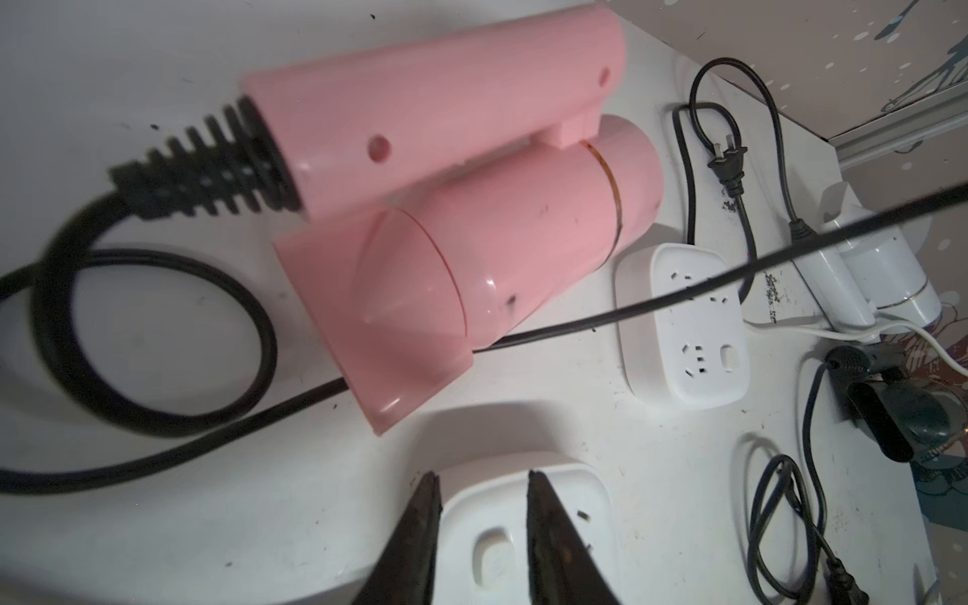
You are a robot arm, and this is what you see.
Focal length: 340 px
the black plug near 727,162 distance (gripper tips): 343 mm
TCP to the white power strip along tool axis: 106 mm
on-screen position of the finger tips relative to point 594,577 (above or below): Above
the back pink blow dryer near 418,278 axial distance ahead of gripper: 33 mm
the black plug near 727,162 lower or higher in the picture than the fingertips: Higher
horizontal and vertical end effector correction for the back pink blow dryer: Left 20 mm, up 45 mm
